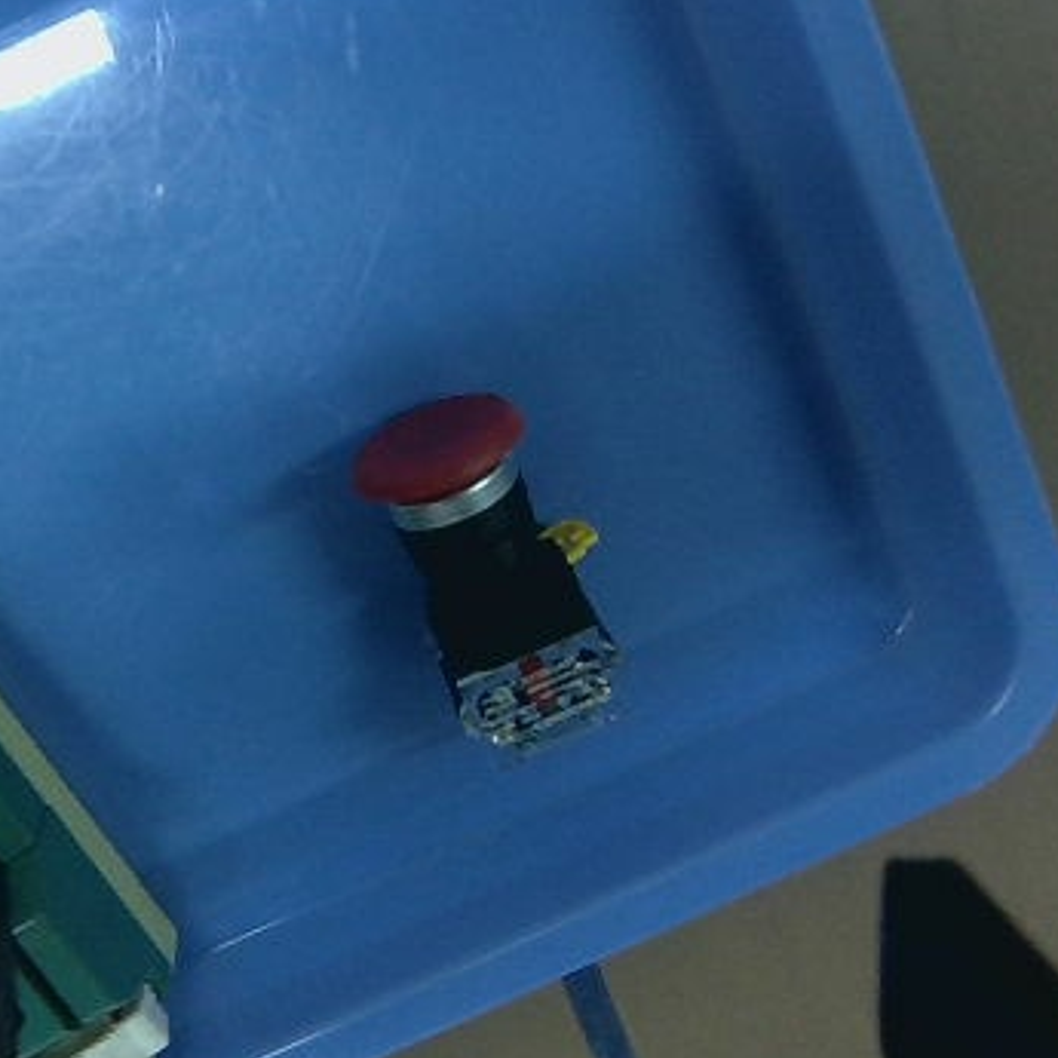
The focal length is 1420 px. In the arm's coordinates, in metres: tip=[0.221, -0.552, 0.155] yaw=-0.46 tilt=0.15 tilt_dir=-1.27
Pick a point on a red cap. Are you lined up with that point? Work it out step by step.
Red cap: pixel (427, 455)
Where the gripper would land: (309, 482)
Error right in the image ≈ 0.022 m
Error up in the image ≈ 0.013 m
Image right, in the arm's axes = (cos(yaw), sin(yaw)) = (cos(-0.46), sin(-0.46)) = (0.896, -0.444)
Image up, in the arm's axes = (-sin(yaw), cos(yaw)) = (0.444, 0.896)
Move = error right × image right + error up × image up = 0.022 × (0.896, -0.444) + 0.013 × (0.444, 0.896) = (0.025, 0.002) m
New position = tip + move = (0.221, -0.552) + (0.025, 0.002) = (0.246, -0.550) m
Distance to move = √(0.025² + 0.002²) = 0.025 m
Lined up (within 0.02 m)? 0.025 ≥ 0.02, so no
